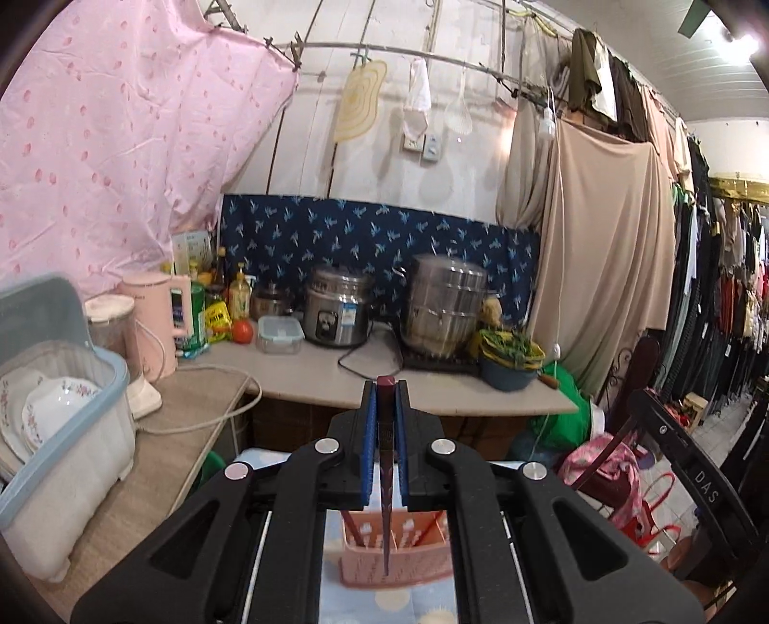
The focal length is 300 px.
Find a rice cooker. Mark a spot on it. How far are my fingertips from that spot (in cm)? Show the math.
Where the fingertips would meet: pixel (384, 388), depth ≈ 13.1 cm
Rice cooker: pixel (337, 315), depth ≈ 97.2 cm
Forward = object depth - fingertip depth = 97.2 - 13.1 = 84.1 cm
Right of the fingertips ≈ -16.0 cm
Down from the fingertips ≈ -2.2 cm
Total distance = √(forward² + right² + down²) = √(84.1² + (-16.0)² + (-2.2)²) = 85.6 cm
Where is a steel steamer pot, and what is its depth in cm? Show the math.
Pixel: (445, 307)
Edge pixels: (423, 352), (452, 257)
Apparent size = √((452 - 423)² + (352 - 257)²) = 99 px
Physical size ≈ 32.8 cm
Distance = focal length · physical size / apparent size = 300 · 32.8 / 99 = 99.4 cm
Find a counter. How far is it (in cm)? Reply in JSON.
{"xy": [337, 379], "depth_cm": 82.2}
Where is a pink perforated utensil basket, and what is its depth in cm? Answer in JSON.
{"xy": [399, 559], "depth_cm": 26.0}
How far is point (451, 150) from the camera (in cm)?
123.1
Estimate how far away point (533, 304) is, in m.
1.216
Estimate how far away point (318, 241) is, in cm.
118.7
